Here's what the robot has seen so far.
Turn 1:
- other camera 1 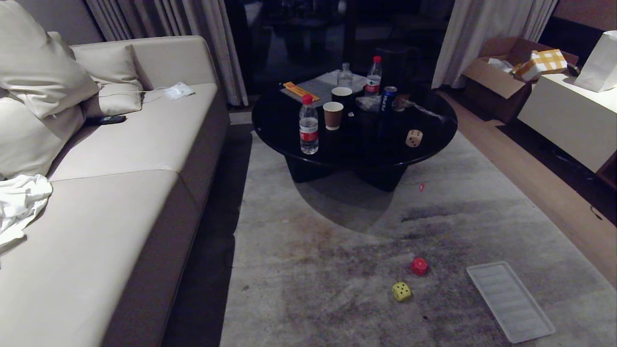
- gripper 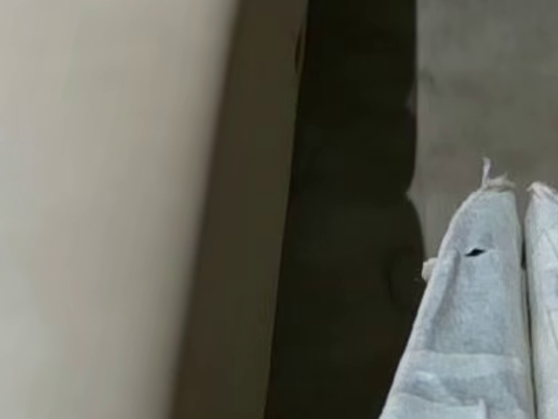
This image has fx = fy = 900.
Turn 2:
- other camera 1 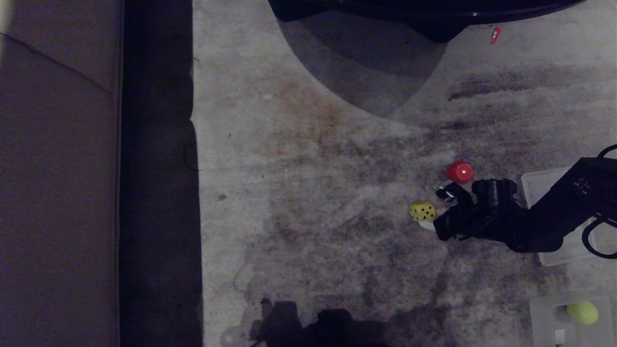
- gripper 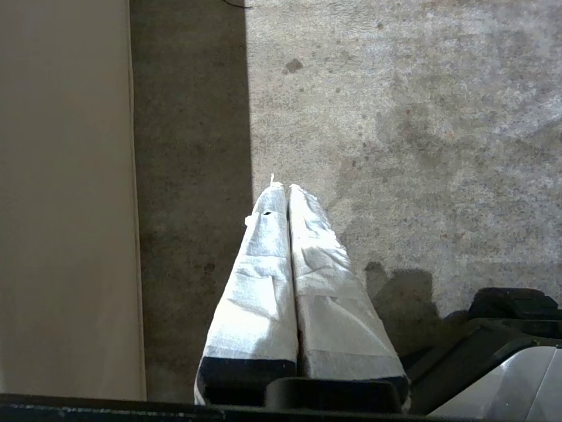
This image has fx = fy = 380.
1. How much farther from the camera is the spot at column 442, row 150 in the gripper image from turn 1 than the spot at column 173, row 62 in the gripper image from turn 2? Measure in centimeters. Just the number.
48.4
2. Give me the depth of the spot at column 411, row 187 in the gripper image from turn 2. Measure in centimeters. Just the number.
58.4
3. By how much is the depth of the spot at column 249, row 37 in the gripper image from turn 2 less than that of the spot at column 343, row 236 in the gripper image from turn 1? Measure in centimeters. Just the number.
41.4
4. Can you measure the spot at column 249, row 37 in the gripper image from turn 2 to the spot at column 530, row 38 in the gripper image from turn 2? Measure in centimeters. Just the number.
41.2
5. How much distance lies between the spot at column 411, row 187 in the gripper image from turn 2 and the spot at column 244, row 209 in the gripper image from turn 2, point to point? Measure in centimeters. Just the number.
25.3
